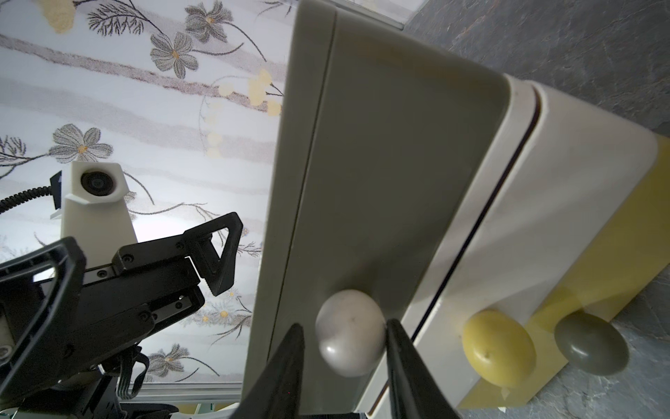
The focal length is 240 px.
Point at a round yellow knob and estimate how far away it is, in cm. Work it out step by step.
Location: (498, 350)
Endpoints: (476, 370), (521, 325)
Apparent size = sqrt((521 - 476)**2 + (370 - 325)**2) = 64 px
Actual size ~ 2.9 cm
Depth = focal length * actual size / apparent size = 240 * 2.9 / 64 = 10.9 cm
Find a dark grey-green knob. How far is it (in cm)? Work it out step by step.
Location: (590, 343)
Endpoints: (580, 368), (604, 320)
Apparent size = sqrt((604 - 580)**2 + (368 - 320)**2) = 54 px
Actual size ~ 2.7 cm
Depth = focal length * actual size / apparent size = 240 * 2.7 / 54 = 12.0 cm
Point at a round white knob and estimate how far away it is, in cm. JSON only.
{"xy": [349, 337], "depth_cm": 8.1}
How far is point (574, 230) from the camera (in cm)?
10.5
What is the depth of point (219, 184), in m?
0.607
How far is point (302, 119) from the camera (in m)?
0.071
